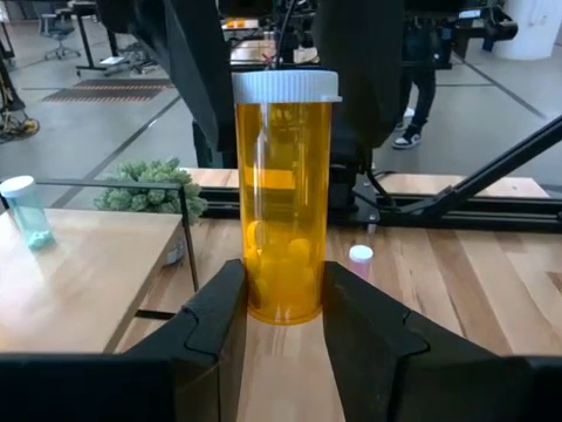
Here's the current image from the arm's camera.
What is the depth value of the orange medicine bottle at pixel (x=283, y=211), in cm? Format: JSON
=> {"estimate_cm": 9.1}
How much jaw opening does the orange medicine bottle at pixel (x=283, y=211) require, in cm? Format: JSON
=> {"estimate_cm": 2.2}
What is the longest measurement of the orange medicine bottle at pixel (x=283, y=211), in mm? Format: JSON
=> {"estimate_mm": 61}
